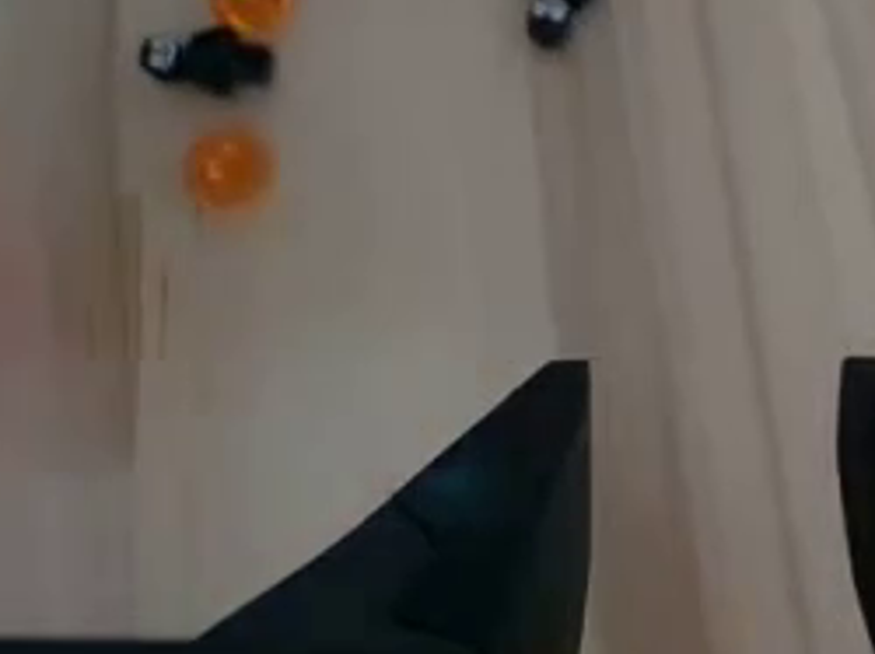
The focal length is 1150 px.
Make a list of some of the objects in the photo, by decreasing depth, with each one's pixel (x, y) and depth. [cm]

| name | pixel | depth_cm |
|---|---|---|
| small black figurine | [218, 61] | 31.2 |
| orange bead | [229, 169] | 30.9 |

